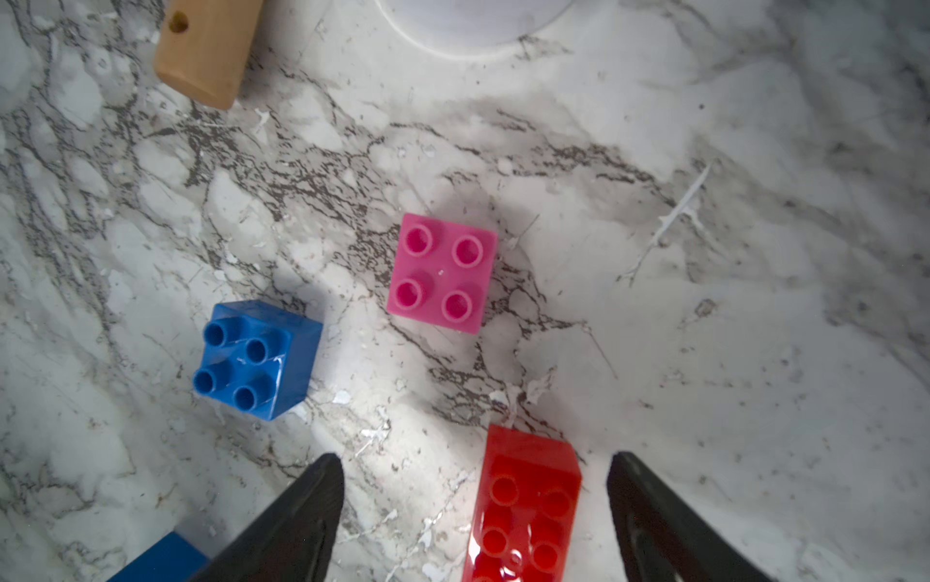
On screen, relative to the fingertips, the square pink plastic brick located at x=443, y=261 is higher.
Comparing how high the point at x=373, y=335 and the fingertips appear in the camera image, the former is higher.
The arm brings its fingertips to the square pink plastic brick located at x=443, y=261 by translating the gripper 0.3 in left, 1.9 in up and 1.3 in forward.
